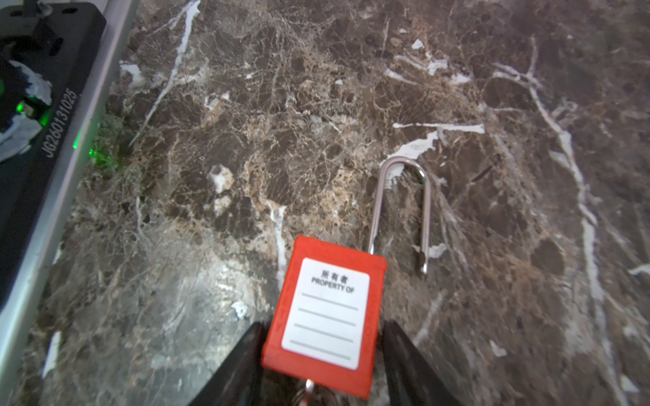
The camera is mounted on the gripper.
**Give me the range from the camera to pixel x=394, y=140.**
Approximately 13.6 centimeters.

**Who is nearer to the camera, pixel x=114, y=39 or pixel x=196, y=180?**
Pixel x=196, y=180.

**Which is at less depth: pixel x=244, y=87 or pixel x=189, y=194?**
Pixel x=189, y=194.

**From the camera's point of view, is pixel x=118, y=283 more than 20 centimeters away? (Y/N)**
N.

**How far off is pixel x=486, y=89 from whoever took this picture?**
Approximately 15.1 centimeters.

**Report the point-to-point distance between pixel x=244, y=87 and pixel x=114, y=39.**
Approximately 10.9 centimeters.

